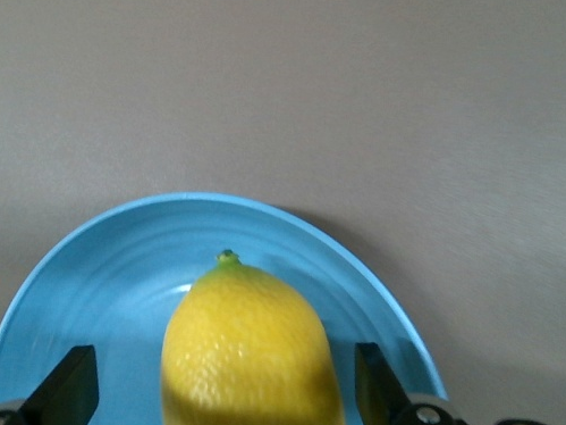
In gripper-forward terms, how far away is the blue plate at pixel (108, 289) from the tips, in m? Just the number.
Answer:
0.039
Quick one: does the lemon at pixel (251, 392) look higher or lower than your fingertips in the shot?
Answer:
lower
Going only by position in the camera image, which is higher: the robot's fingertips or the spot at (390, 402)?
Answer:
the robot's fingertips
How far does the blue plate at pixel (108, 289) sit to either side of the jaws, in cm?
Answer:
5.7 left
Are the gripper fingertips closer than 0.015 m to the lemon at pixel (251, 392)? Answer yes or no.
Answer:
no
